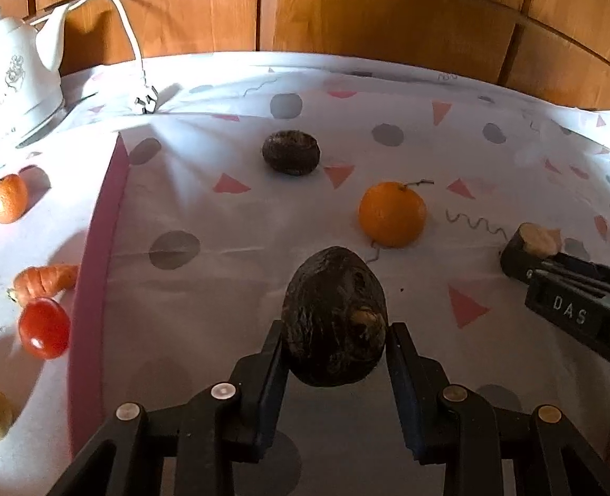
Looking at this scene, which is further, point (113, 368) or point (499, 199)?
point (499, 199)

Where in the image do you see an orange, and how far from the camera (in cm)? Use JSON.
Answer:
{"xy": [392, 214], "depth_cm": 17.5}

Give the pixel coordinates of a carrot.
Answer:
[45, 280]

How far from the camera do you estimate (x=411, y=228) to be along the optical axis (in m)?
0.176

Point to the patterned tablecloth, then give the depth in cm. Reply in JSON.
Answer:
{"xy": [214, 214], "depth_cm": 19.4}

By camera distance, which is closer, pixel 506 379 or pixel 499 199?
pixel 506 379

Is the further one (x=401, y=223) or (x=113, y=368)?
(x=401, y=223)

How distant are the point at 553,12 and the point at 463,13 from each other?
7.15 inches

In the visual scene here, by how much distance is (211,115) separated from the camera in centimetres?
26.7

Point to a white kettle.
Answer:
[3,87]

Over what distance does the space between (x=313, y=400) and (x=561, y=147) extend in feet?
1.392

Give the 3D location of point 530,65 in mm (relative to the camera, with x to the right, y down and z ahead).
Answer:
(372, -312, 385)

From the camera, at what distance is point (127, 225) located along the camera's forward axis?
0.182 m

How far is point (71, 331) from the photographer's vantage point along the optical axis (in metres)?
0.098

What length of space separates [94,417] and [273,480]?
7.5 centimetres

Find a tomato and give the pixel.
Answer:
(44,328)

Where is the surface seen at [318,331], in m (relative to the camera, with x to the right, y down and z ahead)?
(0.004, 0.026, 0.098)

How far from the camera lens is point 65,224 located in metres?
0.178

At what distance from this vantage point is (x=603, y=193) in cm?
27.8

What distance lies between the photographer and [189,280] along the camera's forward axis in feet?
0.522

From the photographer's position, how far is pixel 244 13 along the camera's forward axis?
34.2 cm

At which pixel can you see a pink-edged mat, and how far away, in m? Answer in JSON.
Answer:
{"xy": [93, 278], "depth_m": 0.132}

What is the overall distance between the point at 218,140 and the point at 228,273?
0.134 metres
